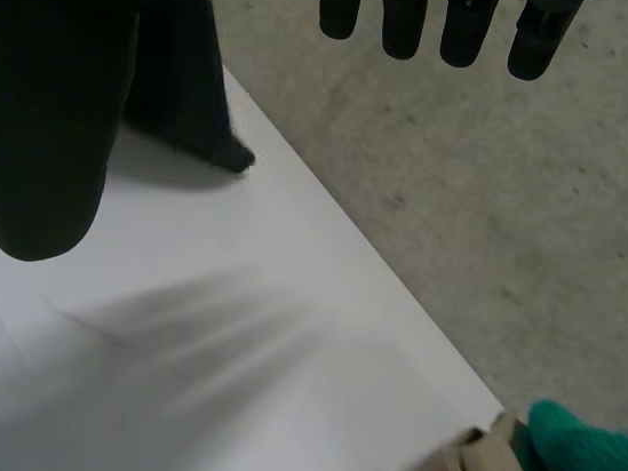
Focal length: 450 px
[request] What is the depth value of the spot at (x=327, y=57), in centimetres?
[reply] Approx. 70.2 centimetres.
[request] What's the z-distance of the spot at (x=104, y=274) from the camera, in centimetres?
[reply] Approx. 25.7 centimetres.
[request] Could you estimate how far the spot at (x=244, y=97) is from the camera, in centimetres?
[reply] Approx. 72.4 centimetres.
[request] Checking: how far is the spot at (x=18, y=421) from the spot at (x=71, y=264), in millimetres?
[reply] Approx. 89 millimetres.
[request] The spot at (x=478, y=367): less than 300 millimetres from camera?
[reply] No.
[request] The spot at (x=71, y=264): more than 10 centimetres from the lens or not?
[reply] Yes.
